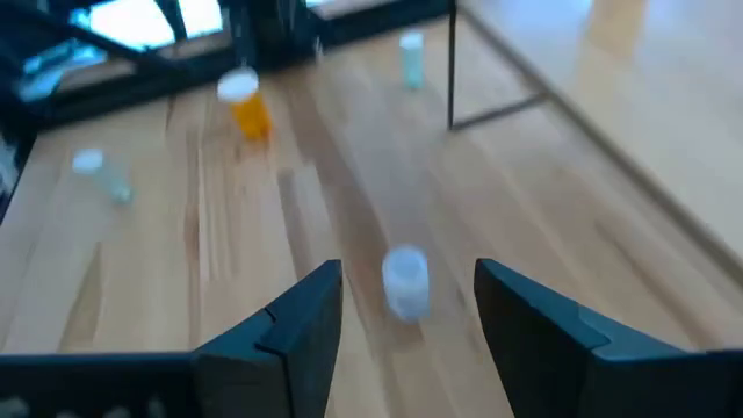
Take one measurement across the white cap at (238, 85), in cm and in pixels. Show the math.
Physical size ≈ 4.6 cm
Opposite edges: (217, 92), (257, 79)
Size in pixels = √((257 − 217)² + (92 − 79)²) = 42 px
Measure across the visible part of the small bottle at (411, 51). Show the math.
Physical size ≈ 6.6 cm
Opposite edges: (411, 30), (411, 87)
Size in pixels = 87 − 30 = 57 px
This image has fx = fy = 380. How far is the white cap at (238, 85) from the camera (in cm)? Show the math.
Distance from the camera = focal length × physical size ÷ size in pixels = 380 × 4.6 ÷ 42 = 41.6 cm
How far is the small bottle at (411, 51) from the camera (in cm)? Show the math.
Distance from the camera = focal length × physical size ÷ size in pixels = 380 × 6.6 ÷ 57 = 44.0 cm
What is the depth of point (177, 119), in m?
0.502
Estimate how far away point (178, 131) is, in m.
0.484
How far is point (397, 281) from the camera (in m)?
0.263
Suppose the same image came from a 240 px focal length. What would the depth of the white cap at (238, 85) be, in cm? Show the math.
Distance from the camera = focal length × physical size ÷ size in pixels = 240 × 4.6 ÷ 42 = 26.3 cm
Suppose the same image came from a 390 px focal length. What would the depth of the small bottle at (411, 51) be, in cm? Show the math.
Distance from the camera = focal length × physical size ÷ size in pixels = 390 × 6.6 ÷ 57 = 45.2 cm
